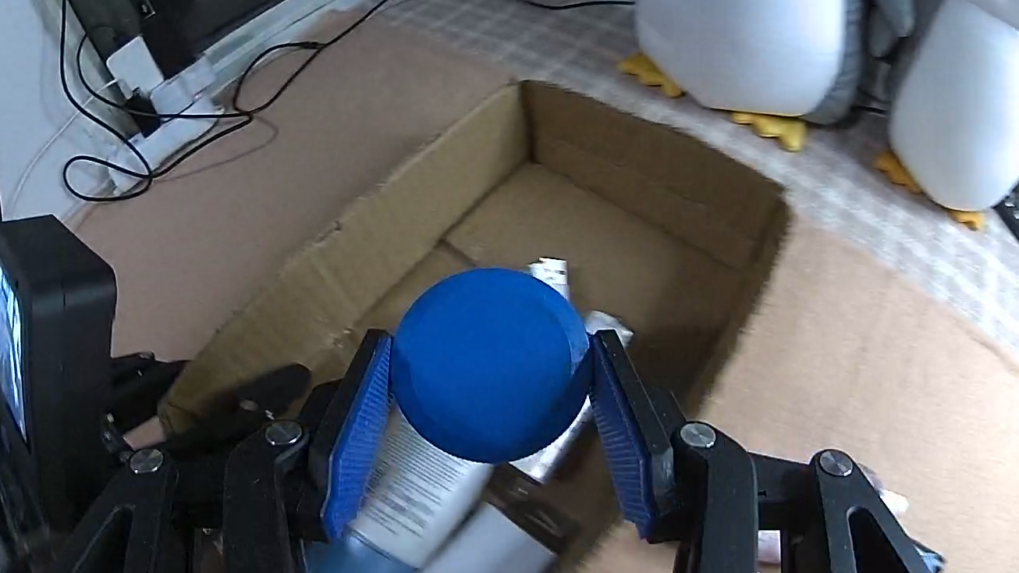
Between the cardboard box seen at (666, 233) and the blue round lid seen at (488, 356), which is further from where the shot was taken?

The cardboard box.

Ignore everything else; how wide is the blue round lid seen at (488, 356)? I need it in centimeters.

4.6 cm.

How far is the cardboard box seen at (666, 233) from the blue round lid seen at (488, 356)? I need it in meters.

0.182 m.

